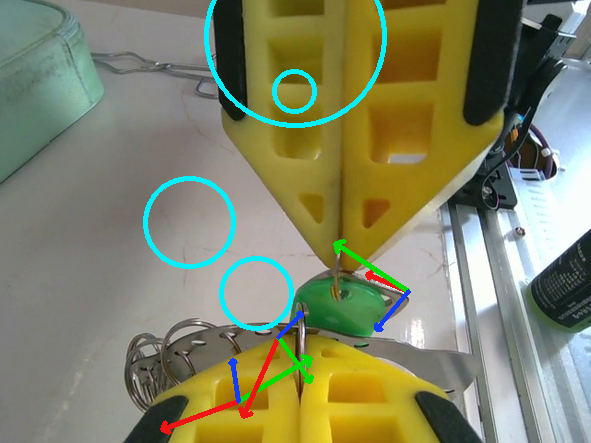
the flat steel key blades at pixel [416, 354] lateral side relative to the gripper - right
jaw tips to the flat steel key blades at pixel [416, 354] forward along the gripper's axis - 0.016m
